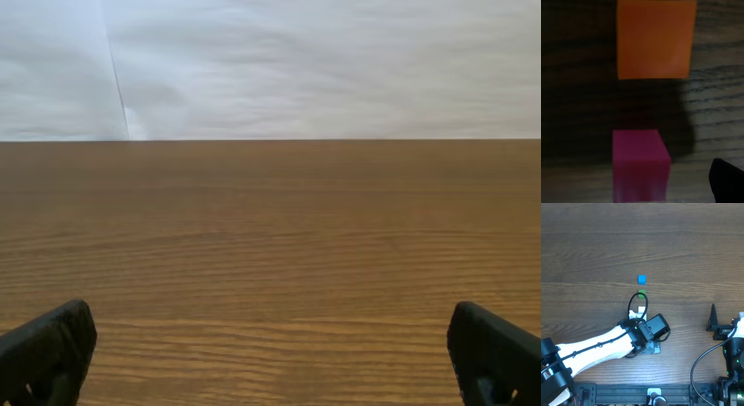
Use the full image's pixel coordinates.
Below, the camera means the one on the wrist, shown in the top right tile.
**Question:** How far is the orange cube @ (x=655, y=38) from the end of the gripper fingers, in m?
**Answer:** 0.068

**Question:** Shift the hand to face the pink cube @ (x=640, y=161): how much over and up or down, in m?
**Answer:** right: 0.008, then up: 0.018

